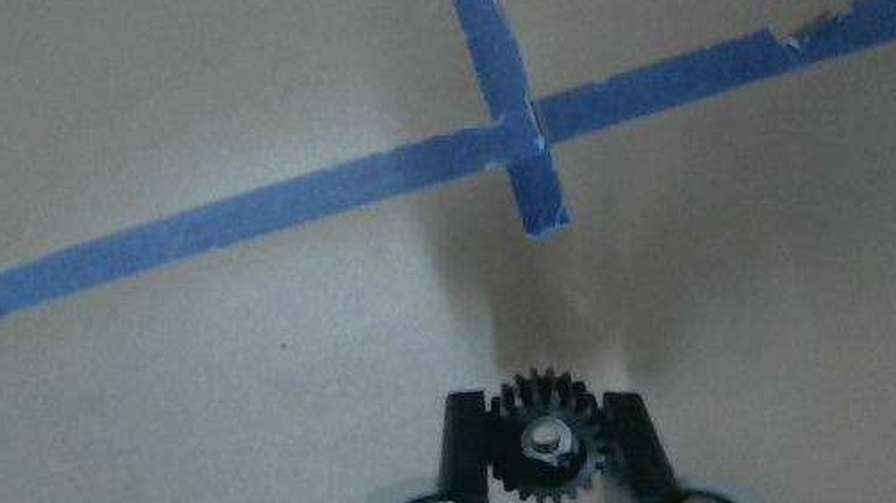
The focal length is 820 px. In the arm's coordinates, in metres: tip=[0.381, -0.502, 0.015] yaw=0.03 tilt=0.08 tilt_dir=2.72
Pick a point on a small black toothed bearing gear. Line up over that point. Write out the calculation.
Small black toothed bearing gear: at (547, 423)
Spot straight below the gripper: (544, 450)
Error right in the image ≈ 0.000 m
Error up in the image ≈ 0.009 m
Image right, in the arm's axes = (cos(yaw), sin(yaw)) = (cos(0.03), sin(0.03)) = (1.000, 0.030)
Image up, in the arm's axes = (-sin(yaw), cos(yaw)) = (-0.030, 1.000)
Move = error right · image right + error up · image up = 0.000 · (1.000, 0.030) + 0.009 · (-0.030, 1.000) = (0.000, 0.009) m
Target = tip + move = (0.381, -0.502) + (0.000, 0.009) = (0.381, -0.493) m
Distance to move = √(0.000² + 0.009²) = 0.009 m
Lined up to begin with (within 0.02 m)? 0.009 < 0.02, so yes
